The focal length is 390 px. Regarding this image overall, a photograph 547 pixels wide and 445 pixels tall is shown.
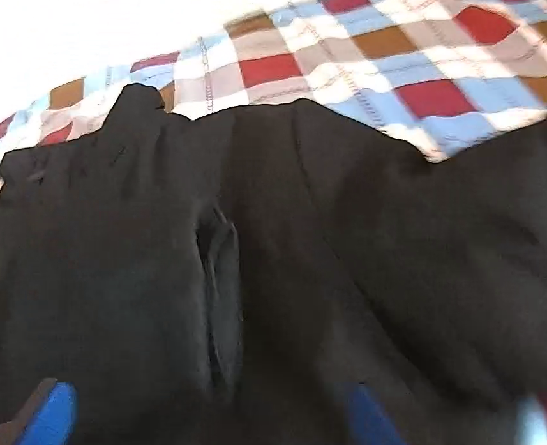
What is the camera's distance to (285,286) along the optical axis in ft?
0.591

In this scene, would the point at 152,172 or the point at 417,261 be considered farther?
the point at 152,172

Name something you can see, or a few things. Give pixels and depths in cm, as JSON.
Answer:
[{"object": "black jacket", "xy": [434, 259], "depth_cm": 15.3}, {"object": "cuff", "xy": [221, 290], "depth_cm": 18.6}]

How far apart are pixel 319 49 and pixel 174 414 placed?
0.435m

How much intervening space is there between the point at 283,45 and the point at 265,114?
25.5 cm

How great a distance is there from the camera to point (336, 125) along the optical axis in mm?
252

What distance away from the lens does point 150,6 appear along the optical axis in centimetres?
51.9

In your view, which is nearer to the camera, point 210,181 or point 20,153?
point 210,181

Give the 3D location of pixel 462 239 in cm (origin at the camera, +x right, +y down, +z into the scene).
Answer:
(8.0, 0.5, 15.2)

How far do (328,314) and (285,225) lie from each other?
0.192ft

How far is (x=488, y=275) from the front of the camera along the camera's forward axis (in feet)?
0.455

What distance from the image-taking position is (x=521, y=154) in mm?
167

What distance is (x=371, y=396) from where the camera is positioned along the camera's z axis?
0.091m

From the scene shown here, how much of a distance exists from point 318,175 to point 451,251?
92 mm

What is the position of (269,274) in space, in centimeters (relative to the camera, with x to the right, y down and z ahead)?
(-0.2, 2.5, 18.8)

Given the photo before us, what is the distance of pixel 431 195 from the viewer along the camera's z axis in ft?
0.573

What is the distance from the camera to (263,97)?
0.399 meters

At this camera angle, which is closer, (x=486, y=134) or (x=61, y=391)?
(x=61, y=391)
